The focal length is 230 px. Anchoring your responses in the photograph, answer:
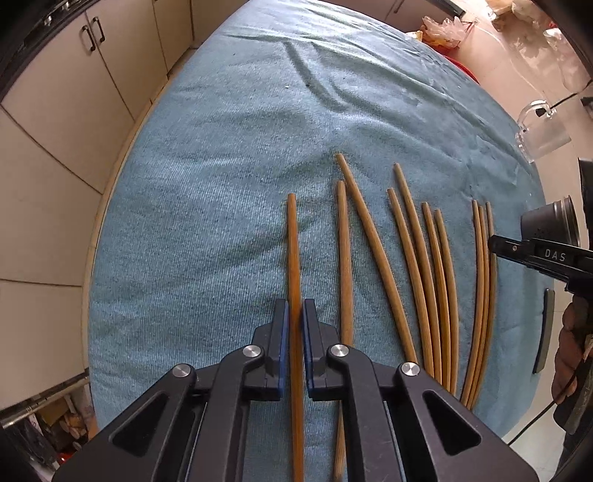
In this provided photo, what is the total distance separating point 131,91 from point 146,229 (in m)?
1.070

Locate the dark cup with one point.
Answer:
[552,223]

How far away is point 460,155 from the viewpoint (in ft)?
0.625

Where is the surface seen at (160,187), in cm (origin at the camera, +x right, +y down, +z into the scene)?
(-8.4, -3.8, 12.1)

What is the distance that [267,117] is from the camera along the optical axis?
14.6 cm

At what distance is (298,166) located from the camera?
14.3 centimetres

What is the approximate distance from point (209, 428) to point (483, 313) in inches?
9.38

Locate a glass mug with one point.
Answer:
(541,137)

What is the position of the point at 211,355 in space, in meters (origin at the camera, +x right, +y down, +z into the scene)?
(-0.047, 0.061, 0.112)

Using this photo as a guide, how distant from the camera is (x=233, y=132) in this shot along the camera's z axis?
13.8 cm

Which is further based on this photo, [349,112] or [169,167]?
[349,112]

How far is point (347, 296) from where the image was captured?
0.134 m

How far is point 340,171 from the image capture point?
15.0 cm

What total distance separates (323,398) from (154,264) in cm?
11.1

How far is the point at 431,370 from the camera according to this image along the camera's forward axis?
13.4 cm

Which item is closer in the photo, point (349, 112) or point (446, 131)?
point (349, 112)

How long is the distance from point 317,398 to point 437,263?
0.458 ft

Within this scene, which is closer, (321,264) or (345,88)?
(321,264)

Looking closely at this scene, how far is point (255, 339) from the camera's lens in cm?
8.9

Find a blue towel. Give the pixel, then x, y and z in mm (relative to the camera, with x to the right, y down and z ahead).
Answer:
(222, 167), at (-45, -50, 132)
